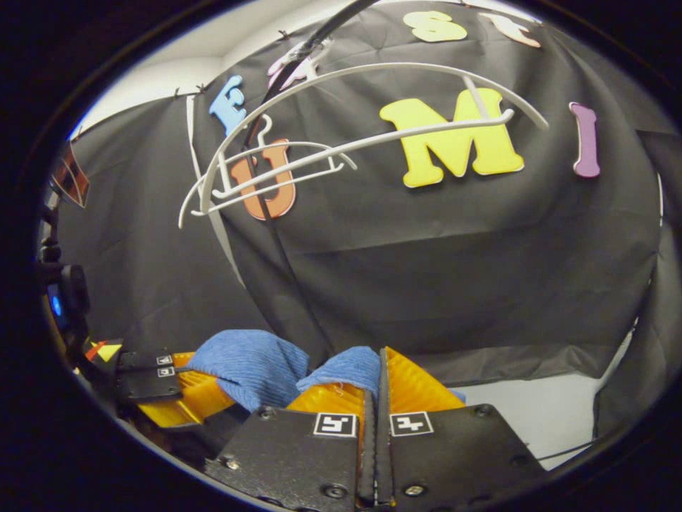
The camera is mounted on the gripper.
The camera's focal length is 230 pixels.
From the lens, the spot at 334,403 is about 3.0 inches away.
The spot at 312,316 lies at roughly 35.6 inches from the camera.
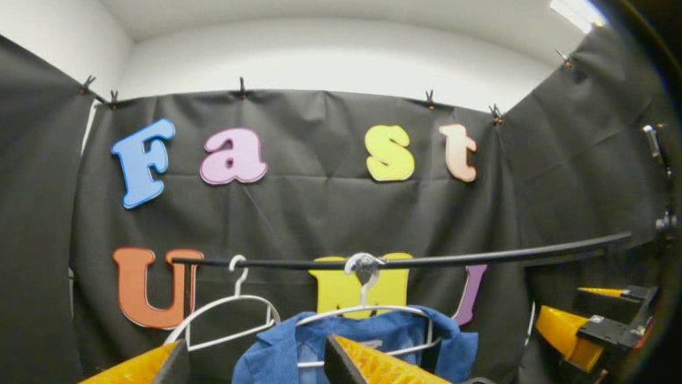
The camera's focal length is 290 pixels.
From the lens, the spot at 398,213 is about 37.0 inches away.
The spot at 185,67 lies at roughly 67.6 inches from the camera.
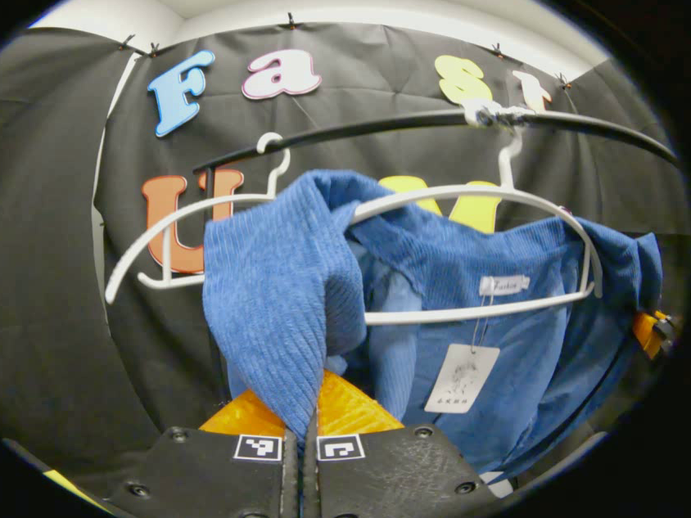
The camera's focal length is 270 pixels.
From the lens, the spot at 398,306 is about 6.4 inches away.
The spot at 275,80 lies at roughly 21.0 inches from the camera.
